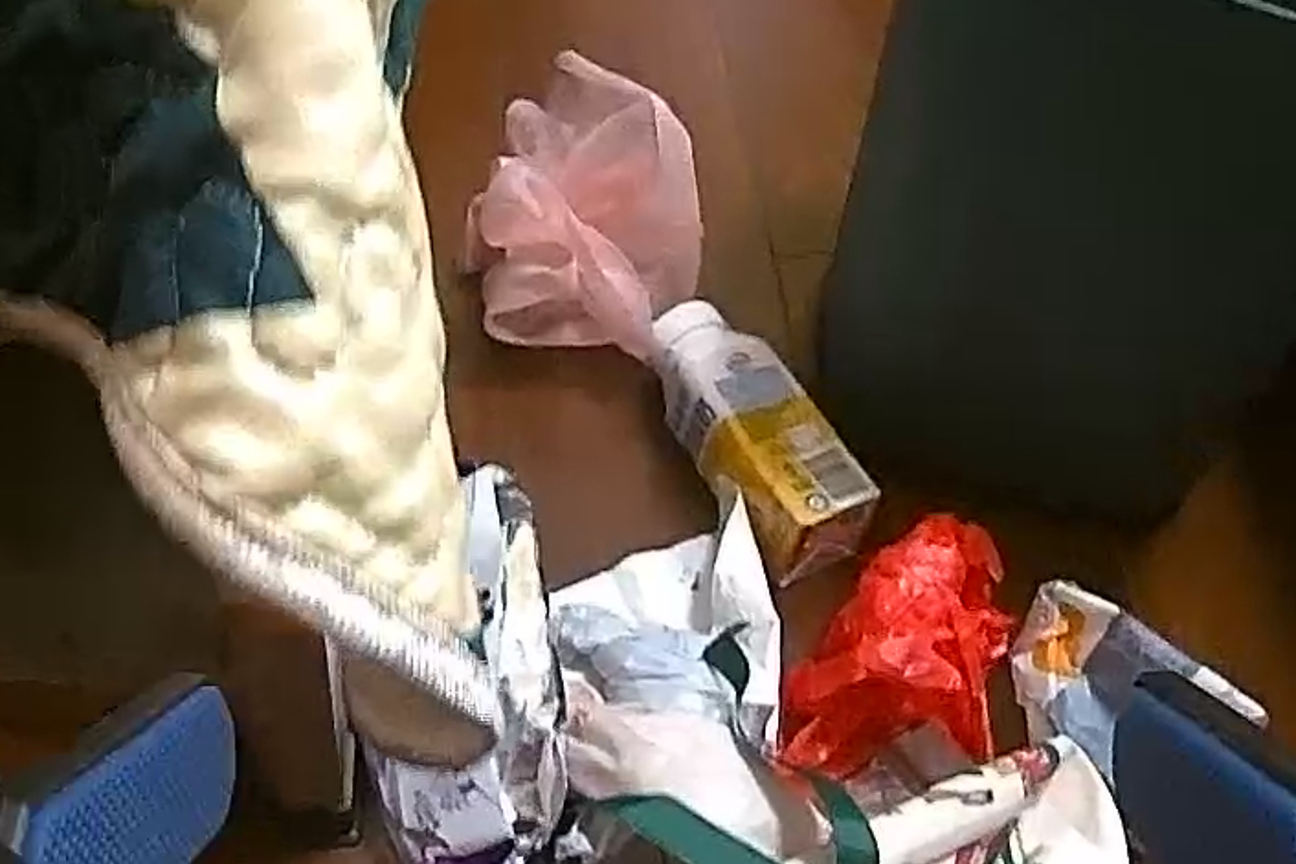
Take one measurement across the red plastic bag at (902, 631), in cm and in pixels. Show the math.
Physical span ~ 9.1 cm
Endpoints: (881, 749), (923, 520)
Span in the image = sqrt((923 - 881)**2 + (749 - 520)**2) = 233 px
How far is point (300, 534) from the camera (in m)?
0.200
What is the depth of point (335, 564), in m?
0.203
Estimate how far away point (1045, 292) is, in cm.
51.1
